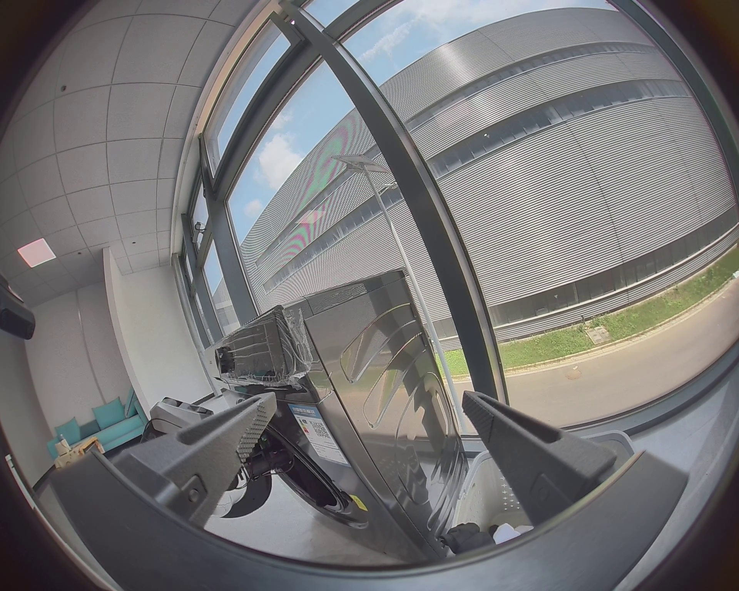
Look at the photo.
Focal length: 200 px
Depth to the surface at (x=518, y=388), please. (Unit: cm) 54.2 centimetres
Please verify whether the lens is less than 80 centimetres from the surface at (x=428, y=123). Yes
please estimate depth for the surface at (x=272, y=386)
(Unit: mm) 244 millimetres
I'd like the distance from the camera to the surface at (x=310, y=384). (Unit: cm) 21.8 centimetres
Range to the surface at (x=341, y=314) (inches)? 11.1 inches
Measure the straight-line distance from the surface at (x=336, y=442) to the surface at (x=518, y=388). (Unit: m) 0.645 metres
